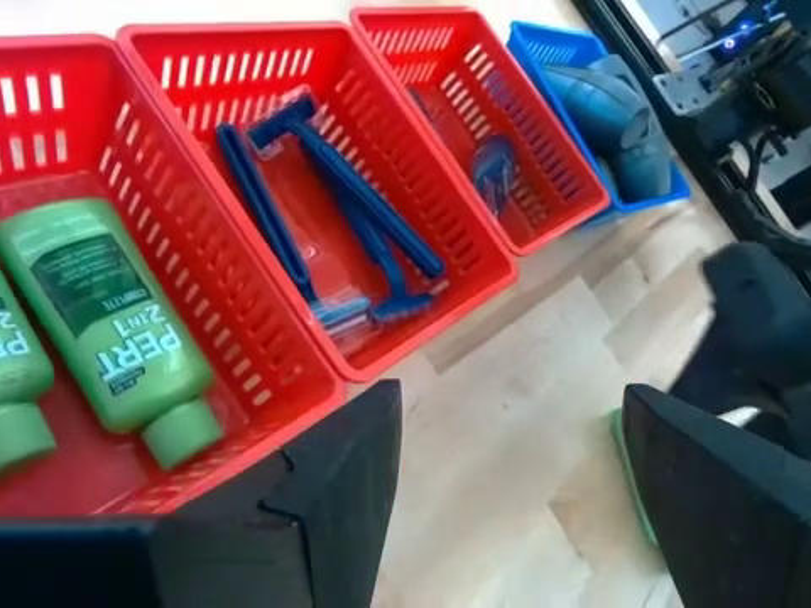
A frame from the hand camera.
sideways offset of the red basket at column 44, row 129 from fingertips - 0.160m to the left
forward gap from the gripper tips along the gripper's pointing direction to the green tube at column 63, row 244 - 0.077m
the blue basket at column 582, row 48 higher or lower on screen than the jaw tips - higher
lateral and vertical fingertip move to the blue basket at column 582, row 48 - 0.080m to the right, 0.102m up
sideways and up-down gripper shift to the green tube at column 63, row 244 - 0.142m to the left, 0.015m up
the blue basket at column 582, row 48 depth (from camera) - 0.426m
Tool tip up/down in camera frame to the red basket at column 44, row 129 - up
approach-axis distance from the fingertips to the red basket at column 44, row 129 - 0.106m
